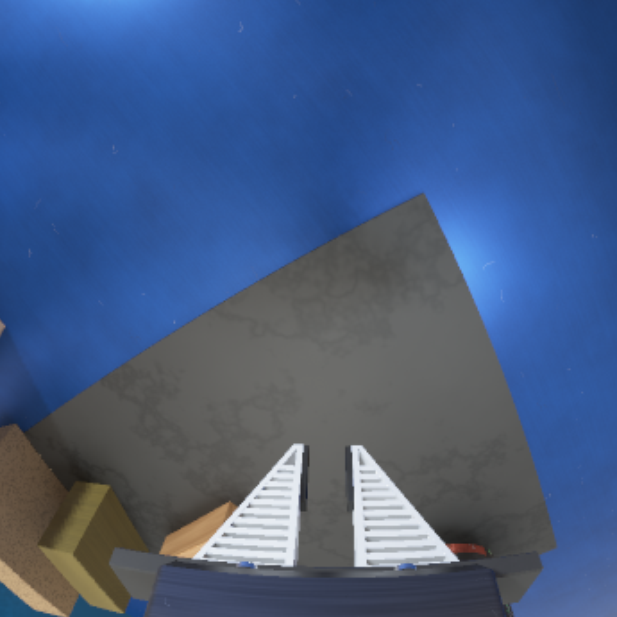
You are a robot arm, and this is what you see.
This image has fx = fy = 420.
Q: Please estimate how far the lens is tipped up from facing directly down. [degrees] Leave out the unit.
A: 25
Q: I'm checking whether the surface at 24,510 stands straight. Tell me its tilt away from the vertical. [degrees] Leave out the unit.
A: 0
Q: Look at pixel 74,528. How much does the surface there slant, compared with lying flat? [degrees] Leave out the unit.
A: 90
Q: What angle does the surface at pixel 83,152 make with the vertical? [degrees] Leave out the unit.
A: 90
